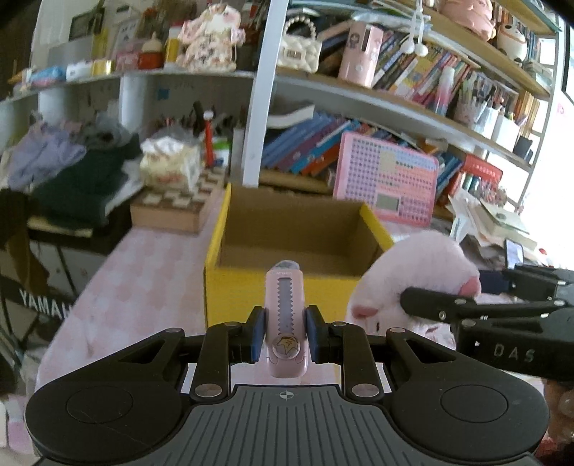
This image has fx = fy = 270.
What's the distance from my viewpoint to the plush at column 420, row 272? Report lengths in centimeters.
16.5 cm

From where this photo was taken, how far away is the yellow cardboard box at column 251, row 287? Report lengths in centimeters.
26.0 cm

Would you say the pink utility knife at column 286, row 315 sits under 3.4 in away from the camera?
nope

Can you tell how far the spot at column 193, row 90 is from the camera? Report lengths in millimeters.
775 mm

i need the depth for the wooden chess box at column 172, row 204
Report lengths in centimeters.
46.9 cm

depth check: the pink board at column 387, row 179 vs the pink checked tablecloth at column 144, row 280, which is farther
the pink board

